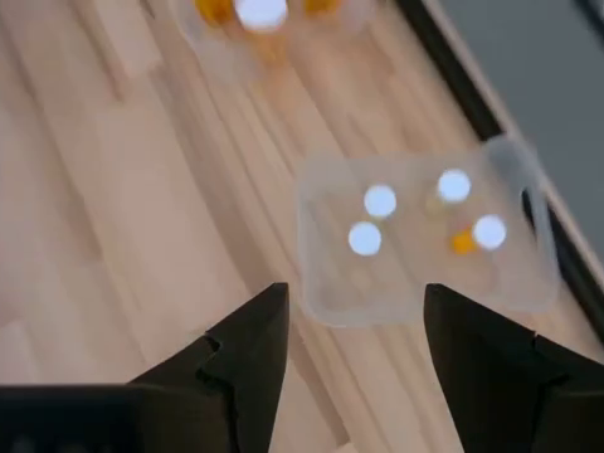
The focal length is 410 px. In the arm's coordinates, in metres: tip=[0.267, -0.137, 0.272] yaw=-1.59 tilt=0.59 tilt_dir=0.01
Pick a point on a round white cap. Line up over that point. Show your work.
Round white cap: pixel (364, 234)
Where the gripper would land: (341, 317)
Offset right in the image ~ 0.018 m
Offset up in the image ~ 0.063 m
Image right, in the arm's axes = (cos(yaw), sin(yaw)) = (cos(-1.59), sin(-1.59)) = (-0.019, -1.000)
Image up, in the arm's axes = (-sin(yaw), cos(yaw)) = (1.000, -0.019)
Move = offset right * image right + offset up * image up = 0.018 * (-0.019, -1.000) + 0.063 * (1.000, -0.019) = (0.063, -0.019) m
Goal = tip + move = (0.267, -0.137) + (0.063, -0.019) = (0.330, -0.156) m
Length of the move = sqrt(0.063**2 + (-0.019)**2) = 0.066 m
Already lined up (within 0.02 m)? 0.066 >= 0.02, so no
